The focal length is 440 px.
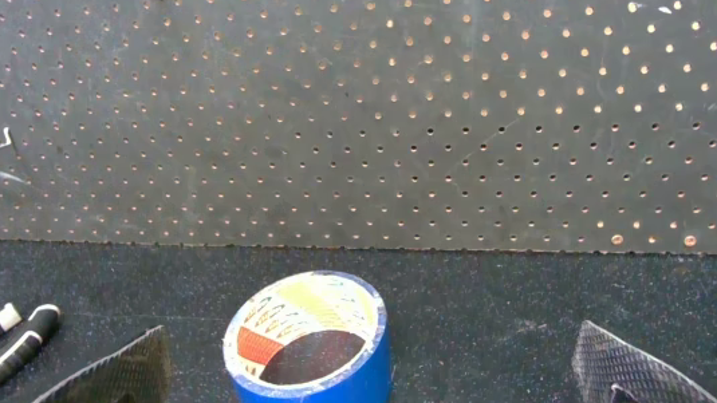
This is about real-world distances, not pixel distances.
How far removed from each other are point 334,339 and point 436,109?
174 mm

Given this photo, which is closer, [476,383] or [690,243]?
[476,383]

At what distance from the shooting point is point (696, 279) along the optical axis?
30.3cm

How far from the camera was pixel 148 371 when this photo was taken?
0.295 ft

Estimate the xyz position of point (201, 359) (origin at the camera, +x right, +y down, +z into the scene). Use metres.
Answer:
(-0.104, 0.105, 0.296)

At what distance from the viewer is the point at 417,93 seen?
0.310 metres

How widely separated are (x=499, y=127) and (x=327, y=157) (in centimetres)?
13.1

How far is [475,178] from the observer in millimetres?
330

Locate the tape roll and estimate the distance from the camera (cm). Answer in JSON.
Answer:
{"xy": [310, 344], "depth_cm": 29.1}

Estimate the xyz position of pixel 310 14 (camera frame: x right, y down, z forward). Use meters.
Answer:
(-0.033, -0.129, 0.301)

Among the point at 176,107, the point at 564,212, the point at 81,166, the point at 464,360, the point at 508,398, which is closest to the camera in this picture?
the point at 508,398

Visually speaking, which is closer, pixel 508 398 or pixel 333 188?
pixel 508 398

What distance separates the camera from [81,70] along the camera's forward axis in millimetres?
355

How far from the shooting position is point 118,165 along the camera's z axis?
38.9cm

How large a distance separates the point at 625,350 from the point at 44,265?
47.4 cm

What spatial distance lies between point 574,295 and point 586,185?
0.264 feet

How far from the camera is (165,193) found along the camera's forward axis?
393 millimetres

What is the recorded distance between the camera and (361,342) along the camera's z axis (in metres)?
0.287
